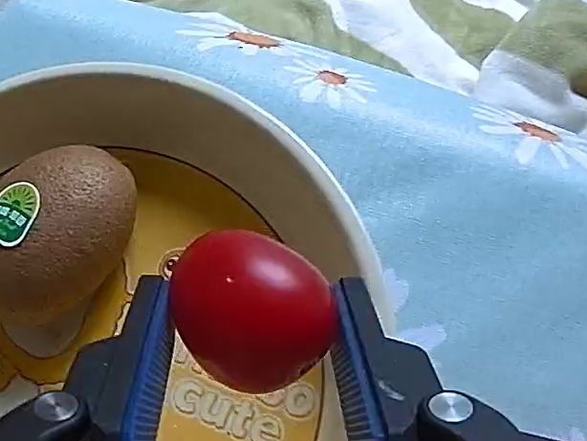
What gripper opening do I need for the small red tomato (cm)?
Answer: 3.5 cm, roughly.
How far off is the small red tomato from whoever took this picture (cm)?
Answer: The depth is 10.5 cm.
